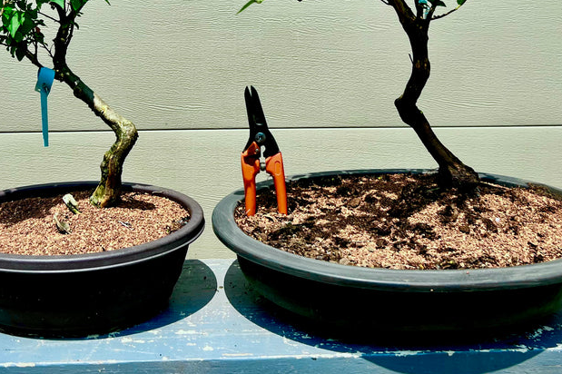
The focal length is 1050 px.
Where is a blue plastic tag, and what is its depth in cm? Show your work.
Pixel: (43, 96)
Endpoints: (43, 65), (44, 145)
Size in the image = √((44 − 43)² + (145 − 65)²) = 80 px
True size ≈ 11.8 cm
Distance = focal length × true size / size in the image = 1050 × 11.8 / 80 = 154.9 cm
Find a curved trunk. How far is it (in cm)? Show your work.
Pixel: (419, 118)
Endpoints: (399, 13), (451, 185)
Size in the image = √((451 − 399)² + (185 − 13)²) = 180 px
True size ≈ 27.6 cm
Distance = focal length × true size / size in the image = 1050 × 27.6 / 180 = 161.0 cm
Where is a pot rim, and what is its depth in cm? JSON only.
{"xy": [59, 260], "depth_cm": 139.0}
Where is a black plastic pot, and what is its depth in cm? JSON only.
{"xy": [67, 277], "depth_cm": 140.3}
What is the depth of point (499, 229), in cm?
148.9
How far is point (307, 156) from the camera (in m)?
1.90
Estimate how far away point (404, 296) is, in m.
1.36
